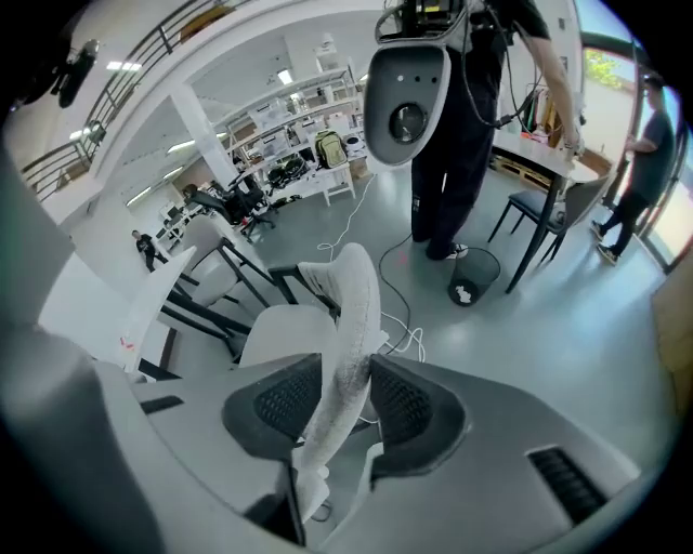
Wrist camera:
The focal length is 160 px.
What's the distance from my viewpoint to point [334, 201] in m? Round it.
2.2m
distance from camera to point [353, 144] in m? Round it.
2.1m
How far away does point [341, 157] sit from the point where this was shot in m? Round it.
1.7m
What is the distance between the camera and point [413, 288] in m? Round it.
1.1m
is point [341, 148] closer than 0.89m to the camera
No
